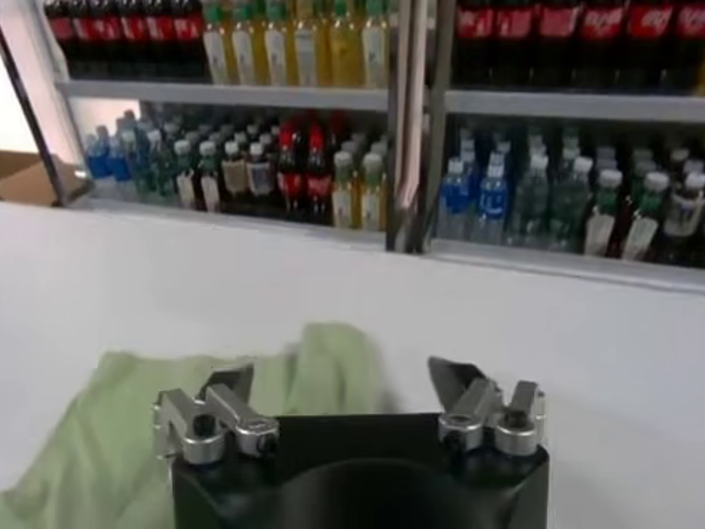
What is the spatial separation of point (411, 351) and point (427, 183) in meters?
0.808

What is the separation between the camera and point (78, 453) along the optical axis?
216 millimetres

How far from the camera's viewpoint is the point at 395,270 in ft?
1.077

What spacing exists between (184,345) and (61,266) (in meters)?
0.147

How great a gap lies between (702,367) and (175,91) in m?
1.130

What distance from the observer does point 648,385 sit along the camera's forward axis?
0.243m

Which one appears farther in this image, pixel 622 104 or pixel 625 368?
pixel 622 104

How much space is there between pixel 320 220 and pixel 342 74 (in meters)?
0.353

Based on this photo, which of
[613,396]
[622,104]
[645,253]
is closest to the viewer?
[613,396]

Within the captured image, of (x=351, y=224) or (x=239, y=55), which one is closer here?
(x=239, y=55)

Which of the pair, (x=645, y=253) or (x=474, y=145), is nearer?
(x=645, y=253)

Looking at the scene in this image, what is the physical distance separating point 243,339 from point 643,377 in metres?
0.216

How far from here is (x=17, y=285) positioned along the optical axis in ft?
1.079

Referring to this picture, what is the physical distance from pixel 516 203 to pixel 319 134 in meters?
0.466

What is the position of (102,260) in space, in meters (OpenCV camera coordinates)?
(-0.188, -0.003, 0.350)

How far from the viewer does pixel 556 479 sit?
0.667ft

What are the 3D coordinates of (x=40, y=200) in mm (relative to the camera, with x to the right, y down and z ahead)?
(-1323, -271, 1959)

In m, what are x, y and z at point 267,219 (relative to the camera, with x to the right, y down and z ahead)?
(-0.218, -0.115, 1.217)

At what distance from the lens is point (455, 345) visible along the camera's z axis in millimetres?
269

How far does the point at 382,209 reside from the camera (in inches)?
44.34

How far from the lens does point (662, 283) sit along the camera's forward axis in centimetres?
97.0

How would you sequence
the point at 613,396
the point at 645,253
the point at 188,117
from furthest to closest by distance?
the point at 188,117, the point at 645,253, the point at 613,396

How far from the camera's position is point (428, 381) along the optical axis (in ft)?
0.816
